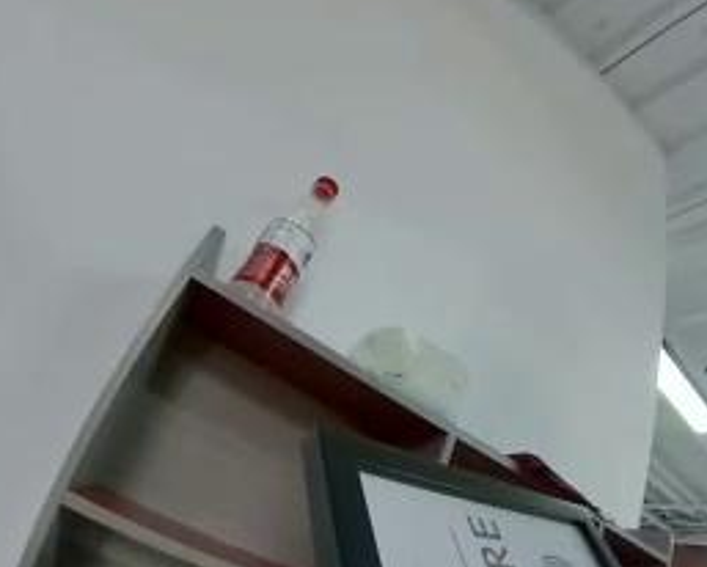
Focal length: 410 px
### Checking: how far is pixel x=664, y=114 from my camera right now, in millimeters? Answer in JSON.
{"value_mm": 1421}

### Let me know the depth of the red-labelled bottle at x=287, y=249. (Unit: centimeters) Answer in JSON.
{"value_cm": 46.9}

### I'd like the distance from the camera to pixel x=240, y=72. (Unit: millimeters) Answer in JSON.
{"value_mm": 661}

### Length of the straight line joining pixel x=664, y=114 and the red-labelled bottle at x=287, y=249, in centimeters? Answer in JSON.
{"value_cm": 172.3}

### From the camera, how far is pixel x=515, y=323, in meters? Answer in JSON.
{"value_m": 0.700}

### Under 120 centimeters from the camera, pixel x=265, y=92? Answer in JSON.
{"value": true}

